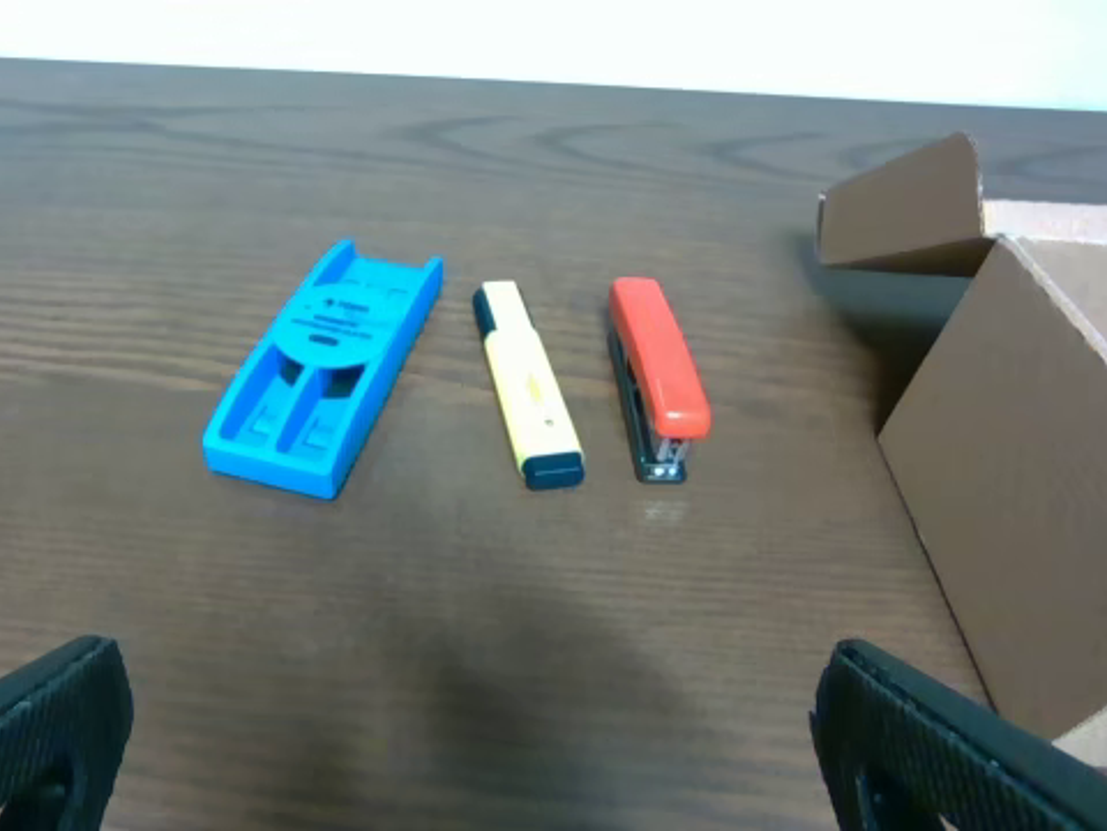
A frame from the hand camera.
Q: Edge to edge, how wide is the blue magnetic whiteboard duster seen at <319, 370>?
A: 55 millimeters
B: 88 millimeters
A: A
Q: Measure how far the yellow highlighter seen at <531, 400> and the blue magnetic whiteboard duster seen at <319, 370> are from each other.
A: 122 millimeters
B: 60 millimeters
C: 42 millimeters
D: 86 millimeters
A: D
